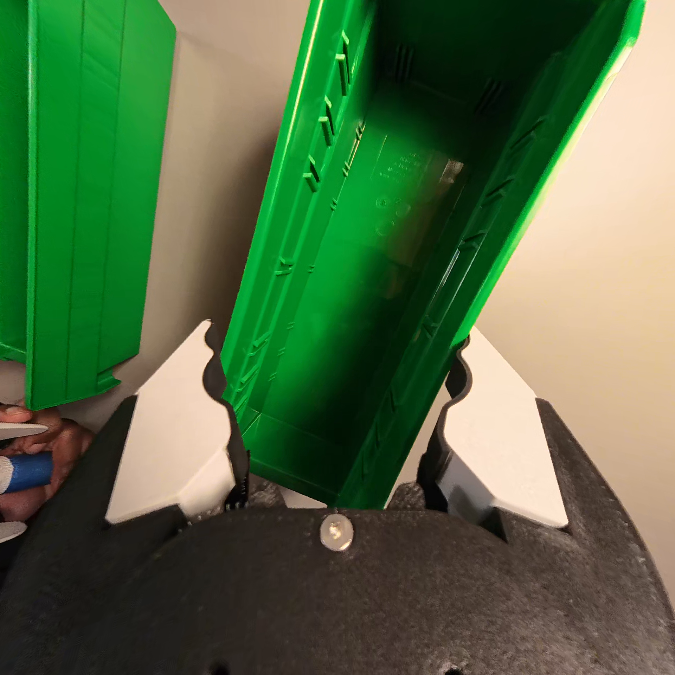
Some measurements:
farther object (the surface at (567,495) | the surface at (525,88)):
The surface at (525,88)
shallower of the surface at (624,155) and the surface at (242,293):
The surface at (242,293)
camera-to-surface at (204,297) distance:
0.26 m
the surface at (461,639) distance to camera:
0.04 m
